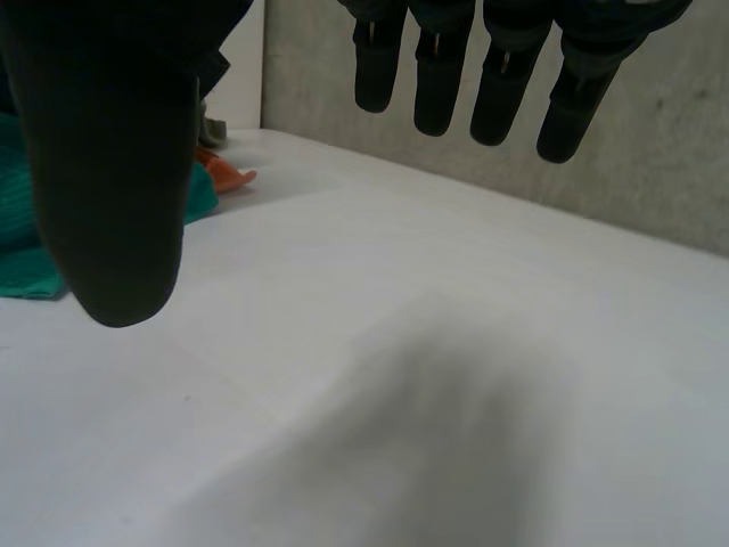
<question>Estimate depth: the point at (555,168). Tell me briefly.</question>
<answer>About 61.3 cm.</answer>
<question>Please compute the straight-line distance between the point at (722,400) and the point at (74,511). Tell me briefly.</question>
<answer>Just about 32.0 cm.</answer>
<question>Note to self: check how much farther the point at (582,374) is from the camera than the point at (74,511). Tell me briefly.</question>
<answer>About 11.3 cm.</answer>
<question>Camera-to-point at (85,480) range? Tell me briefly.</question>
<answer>15.7 cm or so.</answer>
